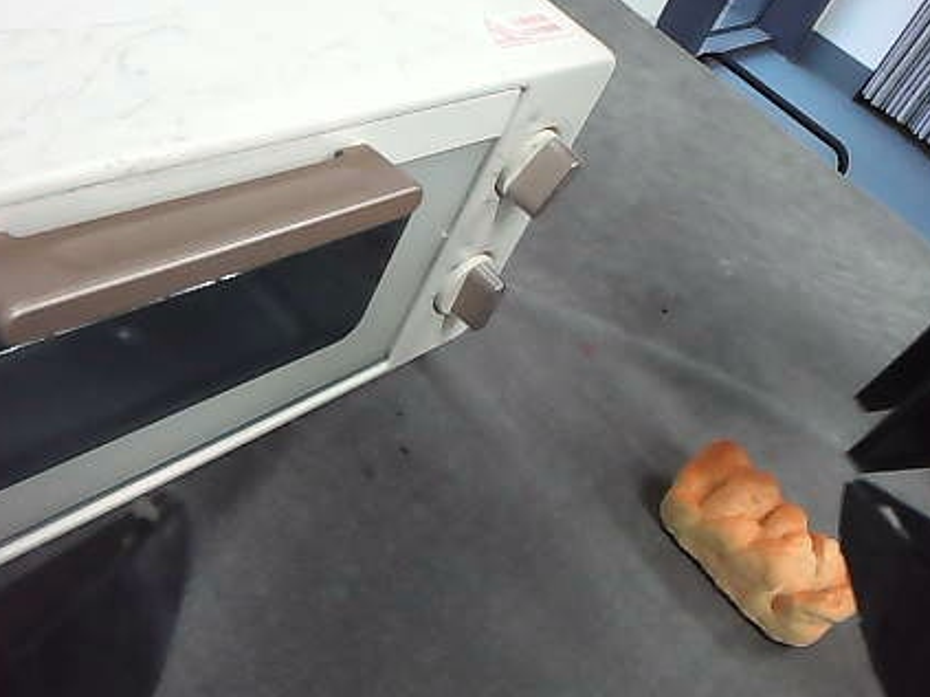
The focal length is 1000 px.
Input: Does the golden-orange bread at pixel <761, 541> measure less than 7 cm from side to side?
Output: Yes.
Input: Which is further into the scene, the oven at pixel <128, 34> or the golden-orange bread at pixel <761, 541>?
Output: The golden-orange bread.
Input: What's the distance between the oven at pixel <128, 34> and the golden-orange bread at pixel <761, 541>?
Output: 35.4 cm.
